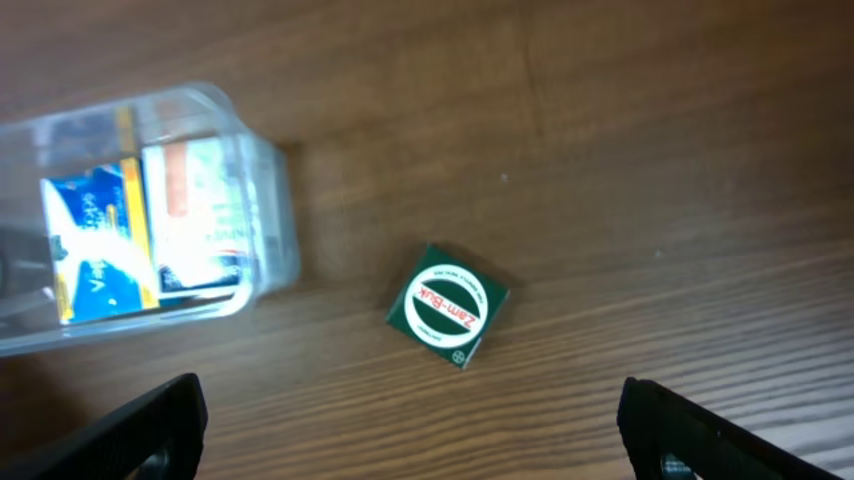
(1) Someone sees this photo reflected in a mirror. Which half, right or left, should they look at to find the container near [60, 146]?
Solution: right
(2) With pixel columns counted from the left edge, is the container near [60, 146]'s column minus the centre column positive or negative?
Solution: negative
